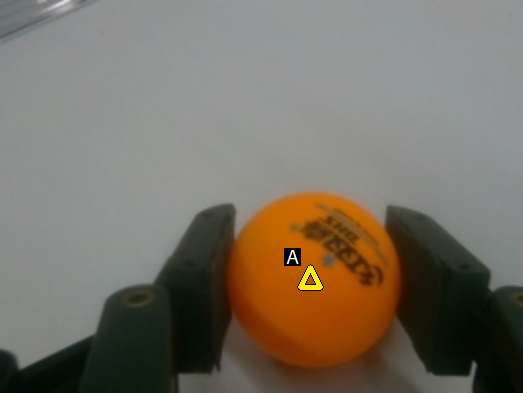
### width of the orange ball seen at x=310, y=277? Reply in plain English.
The physical width of the orange ball seen at x=310, y=277 comes out to 34 mm.

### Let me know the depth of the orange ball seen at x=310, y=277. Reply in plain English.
The orange ball seen at x=310, y=277 is at a depth of 68 mm.

